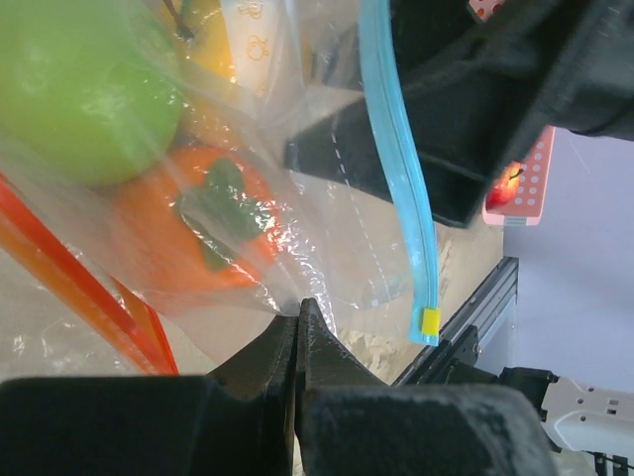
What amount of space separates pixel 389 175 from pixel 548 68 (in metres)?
0.06

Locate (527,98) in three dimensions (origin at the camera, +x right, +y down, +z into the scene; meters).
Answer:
(0.065, -0.045, 0.120)

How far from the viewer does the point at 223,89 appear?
18.7 centimetres

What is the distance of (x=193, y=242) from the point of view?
180mm

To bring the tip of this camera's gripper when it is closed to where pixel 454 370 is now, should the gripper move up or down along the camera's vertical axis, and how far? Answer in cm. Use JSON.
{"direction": "down", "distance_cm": 15.4}

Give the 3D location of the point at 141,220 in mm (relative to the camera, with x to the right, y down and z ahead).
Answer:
(-85, -10, 179)

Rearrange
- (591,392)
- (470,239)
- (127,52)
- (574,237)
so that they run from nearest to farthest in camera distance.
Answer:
(127,52)
(591,392)
(470,239)
(574,237)

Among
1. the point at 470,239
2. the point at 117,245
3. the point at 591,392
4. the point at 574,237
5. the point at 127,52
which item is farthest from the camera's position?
the point at 574,237

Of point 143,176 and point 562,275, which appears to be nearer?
point 143,176

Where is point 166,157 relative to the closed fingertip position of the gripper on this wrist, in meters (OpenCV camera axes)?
(-0.063, -0.063, 0.027)

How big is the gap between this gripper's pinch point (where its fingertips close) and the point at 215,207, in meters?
0.07

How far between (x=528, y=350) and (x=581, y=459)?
0.38 metres

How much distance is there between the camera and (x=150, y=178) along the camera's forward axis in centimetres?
17.4

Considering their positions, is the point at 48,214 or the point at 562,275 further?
the point at 562,275

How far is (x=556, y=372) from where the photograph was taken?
29.51 inches

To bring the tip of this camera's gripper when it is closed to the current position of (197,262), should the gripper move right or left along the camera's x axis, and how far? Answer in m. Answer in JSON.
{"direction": "left", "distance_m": 0.051}

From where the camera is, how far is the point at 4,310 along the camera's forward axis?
0.568 ft

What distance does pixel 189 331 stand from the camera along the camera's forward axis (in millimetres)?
229

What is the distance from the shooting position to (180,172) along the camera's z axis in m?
0.18

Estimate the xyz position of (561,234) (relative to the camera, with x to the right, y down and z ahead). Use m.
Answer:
(0.405, -0.012, 0.646)

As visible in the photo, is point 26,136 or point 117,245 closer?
point 26,136

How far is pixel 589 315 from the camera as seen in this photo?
66.8 centimetres

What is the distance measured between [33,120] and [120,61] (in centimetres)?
4.1

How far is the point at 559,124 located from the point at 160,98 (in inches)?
6.90

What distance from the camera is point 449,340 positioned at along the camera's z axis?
54.7 centimetres

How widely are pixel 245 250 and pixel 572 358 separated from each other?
767mm

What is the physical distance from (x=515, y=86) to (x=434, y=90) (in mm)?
26
